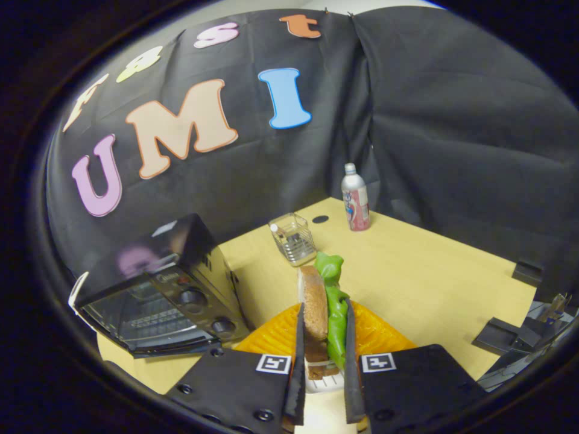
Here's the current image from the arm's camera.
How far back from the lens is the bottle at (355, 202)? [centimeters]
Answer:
Its depth is about 46 cm.
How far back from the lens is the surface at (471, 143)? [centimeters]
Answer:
Its depth is about 41 cm.
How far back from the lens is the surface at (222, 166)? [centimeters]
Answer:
Its depth is about 66 cm.
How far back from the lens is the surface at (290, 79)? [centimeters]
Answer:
Its depth is about 60 cm.
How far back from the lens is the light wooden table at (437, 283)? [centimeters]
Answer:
Its depth is about 25 cm.
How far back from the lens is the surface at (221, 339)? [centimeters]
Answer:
Its depth is about 25 cm.
